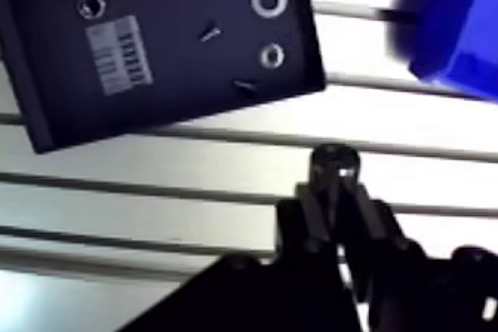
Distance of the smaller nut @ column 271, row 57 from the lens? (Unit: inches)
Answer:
About 15 inches.
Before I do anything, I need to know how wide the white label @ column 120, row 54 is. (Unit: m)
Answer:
About 0.04 metres.
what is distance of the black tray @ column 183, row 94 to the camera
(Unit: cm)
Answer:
That's 40 centimetres.
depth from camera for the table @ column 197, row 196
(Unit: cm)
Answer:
It's about 44 centimetres away.
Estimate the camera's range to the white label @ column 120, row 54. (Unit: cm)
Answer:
Looks like 39 centimetres.
